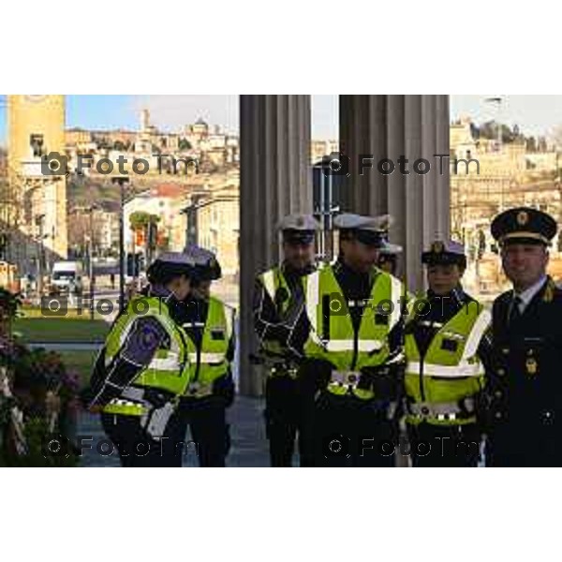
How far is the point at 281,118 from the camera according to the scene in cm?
1068

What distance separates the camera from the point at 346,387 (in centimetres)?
924

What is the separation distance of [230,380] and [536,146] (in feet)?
8.03

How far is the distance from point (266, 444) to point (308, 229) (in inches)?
56.8

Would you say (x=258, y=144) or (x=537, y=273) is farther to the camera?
(x=258, y=144)

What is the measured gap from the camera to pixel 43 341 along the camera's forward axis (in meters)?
9.84

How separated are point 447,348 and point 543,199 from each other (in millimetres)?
1157

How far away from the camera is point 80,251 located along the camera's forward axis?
9.70m

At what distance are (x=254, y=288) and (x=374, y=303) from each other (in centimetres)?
89

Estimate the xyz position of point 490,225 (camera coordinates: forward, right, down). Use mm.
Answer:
(9469, 1309, -348)

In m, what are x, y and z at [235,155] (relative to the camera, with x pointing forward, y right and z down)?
(10.44, -0.31, -0.87)

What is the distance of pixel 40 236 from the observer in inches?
384

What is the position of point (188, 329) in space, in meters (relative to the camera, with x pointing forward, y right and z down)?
(9.47, -0.58, 0.30)

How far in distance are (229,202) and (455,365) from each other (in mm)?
2110

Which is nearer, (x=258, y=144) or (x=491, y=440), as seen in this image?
(x=491, y=440)

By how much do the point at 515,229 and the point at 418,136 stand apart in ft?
2.77

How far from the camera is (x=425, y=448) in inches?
372

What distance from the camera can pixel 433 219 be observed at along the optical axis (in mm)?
9539

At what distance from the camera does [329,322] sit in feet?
30.5

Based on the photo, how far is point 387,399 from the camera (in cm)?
928
